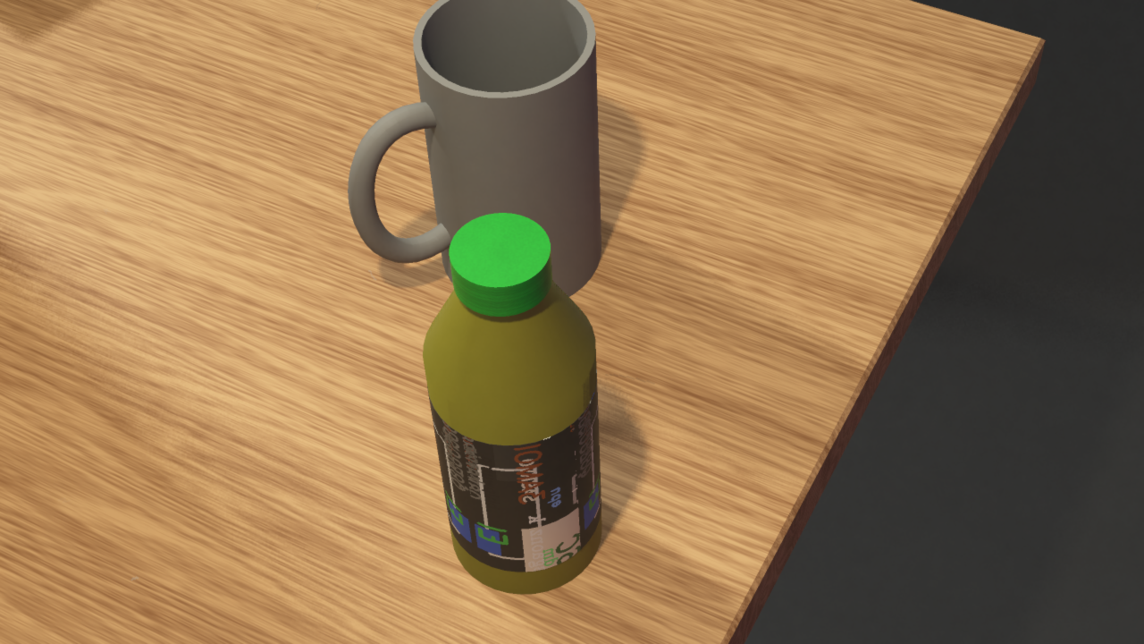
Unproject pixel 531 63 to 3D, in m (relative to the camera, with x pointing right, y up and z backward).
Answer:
(-0.016, 0.102, -0.650)

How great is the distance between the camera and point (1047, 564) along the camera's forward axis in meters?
1.603

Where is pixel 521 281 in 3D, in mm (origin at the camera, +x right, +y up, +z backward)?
(-15, 12, -477)

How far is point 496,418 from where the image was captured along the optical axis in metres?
0.503

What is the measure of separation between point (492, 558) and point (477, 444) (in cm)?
6.7

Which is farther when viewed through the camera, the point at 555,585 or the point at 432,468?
the point at 432,468

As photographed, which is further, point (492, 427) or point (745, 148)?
point (745, 148)

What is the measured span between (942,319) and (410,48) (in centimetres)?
114.9

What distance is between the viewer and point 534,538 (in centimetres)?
55.4

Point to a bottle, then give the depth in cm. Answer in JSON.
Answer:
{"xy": [515, 410], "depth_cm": 50.1}

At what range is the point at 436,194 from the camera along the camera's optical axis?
645mm

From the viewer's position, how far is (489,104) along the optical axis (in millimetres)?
583

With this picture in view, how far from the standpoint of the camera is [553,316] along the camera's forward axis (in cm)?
49.8

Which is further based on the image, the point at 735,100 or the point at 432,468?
the point at 735,100

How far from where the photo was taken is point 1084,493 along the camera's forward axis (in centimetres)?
165.6

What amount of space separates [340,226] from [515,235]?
0.228 meters

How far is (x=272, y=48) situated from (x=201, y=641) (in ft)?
1.039

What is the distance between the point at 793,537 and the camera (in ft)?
2.009
